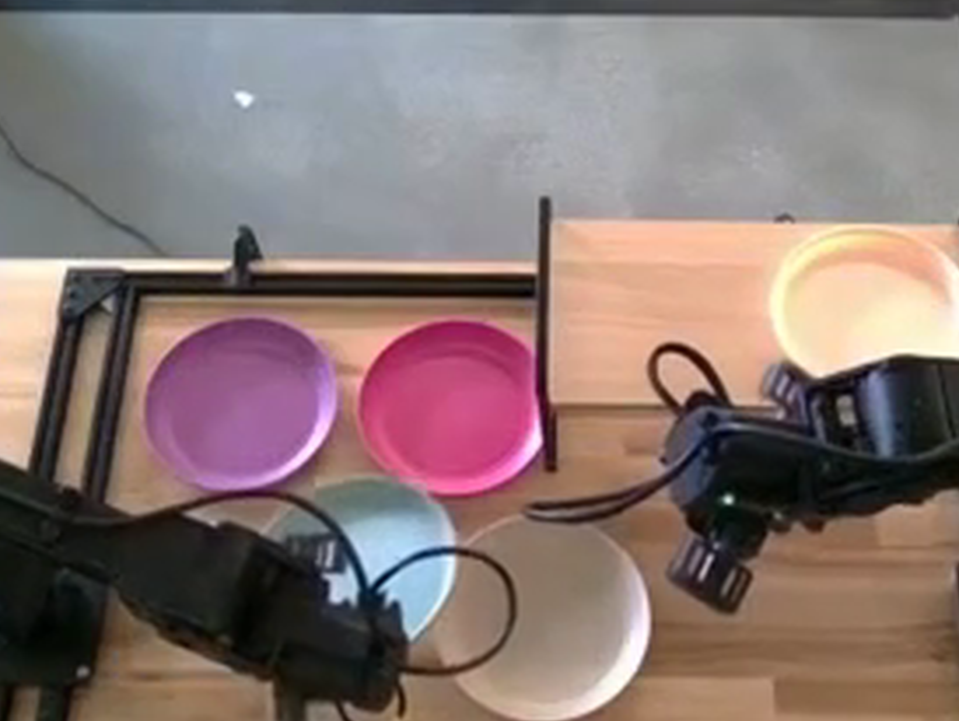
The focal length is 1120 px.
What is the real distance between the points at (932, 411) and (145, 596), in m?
0.462
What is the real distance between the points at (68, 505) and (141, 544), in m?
0.048
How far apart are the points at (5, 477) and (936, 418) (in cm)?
53.3
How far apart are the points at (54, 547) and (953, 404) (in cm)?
52.1
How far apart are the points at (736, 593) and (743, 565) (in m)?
0.020
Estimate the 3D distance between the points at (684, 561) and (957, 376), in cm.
21.9
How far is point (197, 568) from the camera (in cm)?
66.9
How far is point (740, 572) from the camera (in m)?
0.765
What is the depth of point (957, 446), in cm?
60.7
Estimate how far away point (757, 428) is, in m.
0.640
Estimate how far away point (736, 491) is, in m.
0.650
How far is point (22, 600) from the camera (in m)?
0.902
